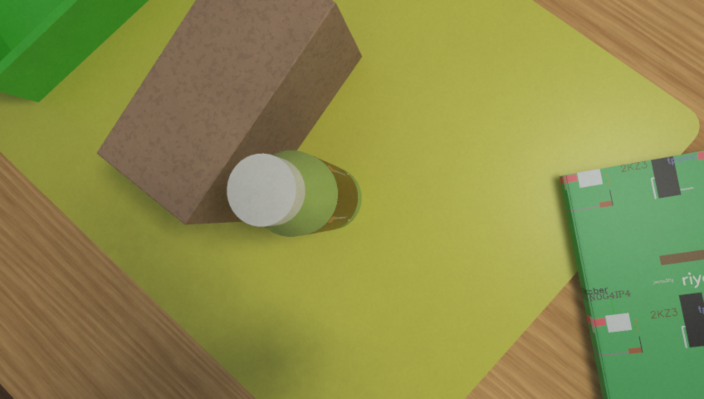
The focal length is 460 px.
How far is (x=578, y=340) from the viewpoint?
0.284 m

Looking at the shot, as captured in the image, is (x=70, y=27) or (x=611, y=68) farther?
(x=70, y=27)

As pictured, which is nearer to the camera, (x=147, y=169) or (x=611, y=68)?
(x=147, y=169)

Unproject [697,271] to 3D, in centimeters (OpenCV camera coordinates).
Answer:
(19.5, 4.0, 26.1)

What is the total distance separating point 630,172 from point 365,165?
15.8 centimetres

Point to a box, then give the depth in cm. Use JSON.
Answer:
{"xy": [229, 98], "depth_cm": 23.9}

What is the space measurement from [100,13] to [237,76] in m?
0.160

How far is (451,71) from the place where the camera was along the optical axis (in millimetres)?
300

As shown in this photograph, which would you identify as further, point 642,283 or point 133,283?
point 133,283

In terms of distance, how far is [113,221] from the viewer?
34.3 cm

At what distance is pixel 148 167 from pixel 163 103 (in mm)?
35

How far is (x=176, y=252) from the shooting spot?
0.333m

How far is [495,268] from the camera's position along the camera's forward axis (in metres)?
0.292

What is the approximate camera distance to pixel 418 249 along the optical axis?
301 mm

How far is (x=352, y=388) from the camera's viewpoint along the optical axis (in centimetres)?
30.7

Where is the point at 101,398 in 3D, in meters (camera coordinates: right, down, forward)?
(-0.185, 0.147, 0.343)

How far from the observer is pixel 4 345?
0.359 meters

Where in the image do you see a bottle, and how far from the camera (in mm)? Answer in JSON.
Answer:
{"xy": [293, 194], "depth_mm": 187}

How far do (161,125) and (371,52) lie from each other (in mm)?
144
